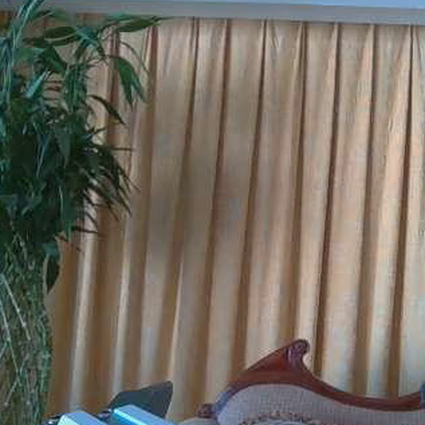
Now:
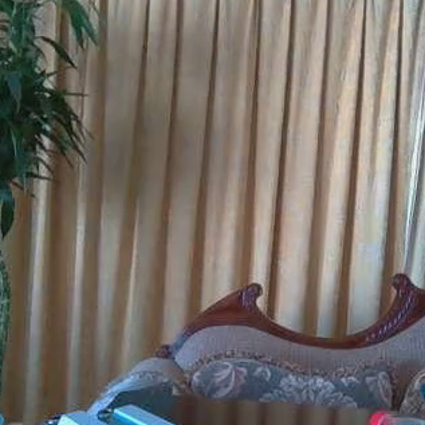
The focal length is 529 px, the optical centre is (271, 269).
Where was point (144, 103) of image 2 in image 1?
[190, 158]
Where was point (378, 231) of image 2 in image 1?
out of view
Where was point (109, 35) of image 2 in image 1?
[157, 93]
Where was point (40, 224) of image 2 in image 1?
[86, 278]
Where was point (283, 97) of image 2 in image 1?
[329, 148]
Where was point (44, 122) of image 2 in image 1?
[92, 177]
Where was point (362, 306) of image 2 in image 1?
[416, 365]
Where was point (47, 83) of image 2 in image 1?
[96, 139]
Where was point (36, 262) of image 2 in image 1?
[81, 315]
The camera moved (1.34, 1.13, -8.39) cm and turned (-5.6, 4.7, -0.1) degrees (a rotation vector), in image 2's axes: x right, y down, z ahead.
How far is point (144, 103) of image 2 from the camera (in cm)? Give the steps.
Same point in image 1: (190, 158)
Lens distortion: small
With the camera's turn undone = (190, 158) rotated by (5.6, -4.7, 0.1) degrees = (142, 100)
Shift in y = 100 - 103 = -3 px, too small to triangulate
Depth ≈ 249.5 cm
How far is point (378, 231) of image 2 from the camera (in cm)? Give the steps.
Same point in image 1: out of view, so can't triangulate
Depth ≈ 250.3 cm
